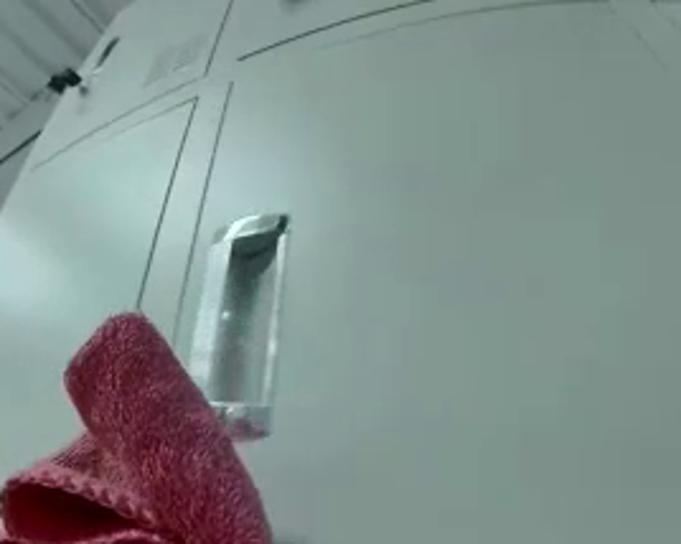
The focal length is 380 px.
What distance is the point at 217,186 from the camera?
22.0 centimetres

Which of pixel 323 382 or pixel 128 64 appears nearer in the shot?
pixel 323 382

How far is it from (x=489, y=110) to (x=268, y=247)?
0.415ft

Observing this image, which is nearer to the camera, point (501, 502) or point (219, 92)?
point (501, 502)

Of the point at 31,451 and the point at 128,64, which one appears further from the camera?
the point at 128,64

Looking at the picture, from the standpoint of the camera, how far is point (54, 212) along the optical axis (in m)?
0.285

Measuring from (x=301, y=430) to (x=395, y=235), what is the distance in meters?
0.088

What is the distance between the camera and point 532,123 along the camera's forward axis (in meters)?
0.180

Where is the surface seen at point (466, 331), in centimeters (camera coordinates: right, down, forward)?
(4.5, 2.0, 13.8)

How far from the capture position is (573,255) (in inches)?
5.62

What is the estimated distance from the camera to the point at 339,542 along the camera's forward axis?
0.109 m

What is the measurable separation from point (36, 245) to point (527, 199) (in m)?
0.348

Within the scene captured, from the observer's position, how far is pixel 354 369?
141 millimetres

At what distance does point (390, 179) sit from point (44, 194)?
336 millimetres

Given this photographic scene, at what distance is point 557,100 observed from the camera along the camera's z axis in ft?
0.603

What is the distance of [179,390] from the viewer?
76 mm

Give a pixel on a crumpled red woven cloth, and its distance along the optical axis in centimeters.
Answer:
[171,476], 6.4 centimeters

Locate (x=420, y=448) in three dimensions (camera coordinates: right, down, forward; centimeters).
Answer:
(2.9, 5.7, 12.1)
